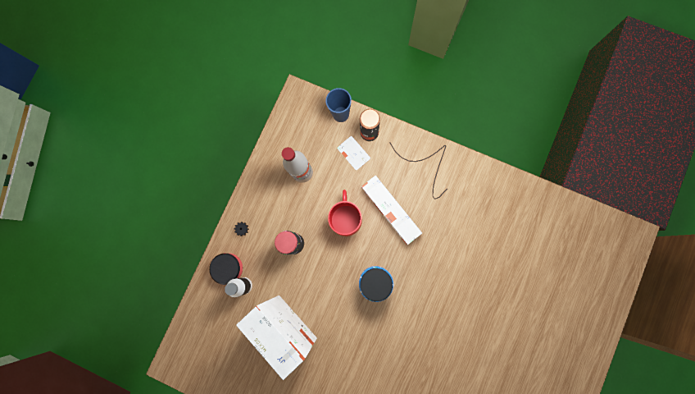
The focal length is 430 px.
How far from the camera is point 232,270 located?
1.154 m

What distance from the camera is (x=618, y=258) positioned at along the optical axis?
1149mm

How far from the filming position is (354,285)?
46.04 inches

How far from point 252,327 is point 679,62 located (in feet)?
6.768

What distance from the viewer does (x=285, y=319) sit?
103.8 centimetres

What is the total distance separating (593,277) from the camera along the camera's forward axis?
1.145m

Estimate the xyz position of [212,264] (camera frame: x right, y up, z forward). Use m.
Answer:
(-0.366, -0.184, 1.159)

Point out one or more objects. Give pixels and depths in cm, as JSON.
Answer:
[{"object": "can", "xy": [225, 268], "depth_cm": 115.6}, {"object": "mug", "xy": [345, 217], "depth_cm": 119.1}, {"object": "bottle", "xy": [238, 286], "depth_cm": 108.5}, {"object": "cup", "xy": [338, 103], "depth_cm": 121.2}]

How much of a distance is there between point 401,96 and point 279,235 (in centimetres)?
138.0

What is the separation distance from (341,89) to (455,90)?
4.112 ft

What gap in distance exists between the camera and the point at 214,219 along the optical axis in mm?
2174

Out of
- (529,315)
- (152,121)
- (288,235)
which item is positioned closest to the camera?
(288,235)

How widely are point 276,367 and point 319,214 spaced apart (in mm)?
432

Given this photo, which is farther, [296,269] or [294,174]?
[296,269]

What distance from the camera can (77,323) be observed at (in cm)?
213.4

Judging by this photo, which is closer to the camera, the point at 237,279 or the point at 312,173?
the point at 237,279

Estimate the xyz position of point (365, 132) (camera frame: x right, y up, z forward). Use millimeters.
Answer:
(47, 172, 1138)

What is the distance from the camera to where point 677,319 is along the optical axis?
142.1 cm
